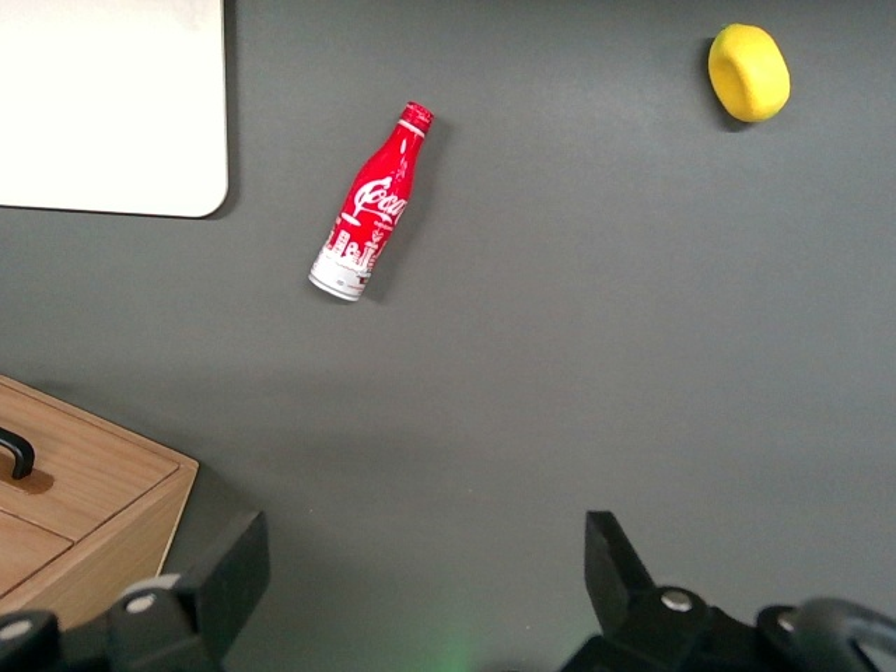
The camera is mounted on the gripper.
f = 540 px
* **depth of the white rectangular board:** 20.6 inches
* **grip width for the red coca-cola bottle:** 1.9 inches
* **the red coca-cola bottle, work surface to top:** 1.8 inches
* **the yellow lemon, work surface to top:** 1.8 inches
